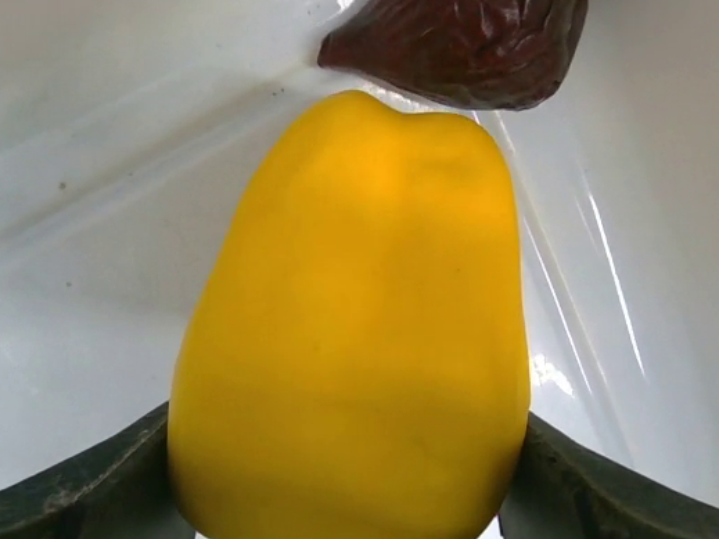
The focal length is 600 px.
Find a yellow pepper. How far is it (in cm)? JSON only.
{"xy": [349, 338], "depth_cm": 9.9}
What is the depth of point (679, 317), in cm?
20.2
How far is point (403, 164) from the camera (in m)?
0.108
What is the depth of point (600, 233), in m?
0.187
